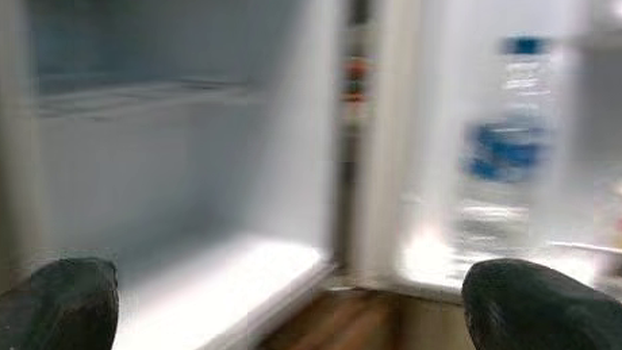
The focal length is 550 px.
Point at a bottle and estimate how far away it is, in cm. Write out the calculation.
Location: (507, 147)
Endpoints: (466, 148), (542, 160)
Span in pixels = √((542 - 466)² + (160 - 148)²) = 77 px
Actual span ≈ 6.1 cm
Distance = focal length · actual span / span in pixels = 550 · 6.1 / 77 = 43.6 cm
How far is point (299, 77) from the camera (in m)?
0.571
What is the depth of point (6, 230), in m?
0.273
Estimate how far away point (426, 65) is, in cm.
49.4
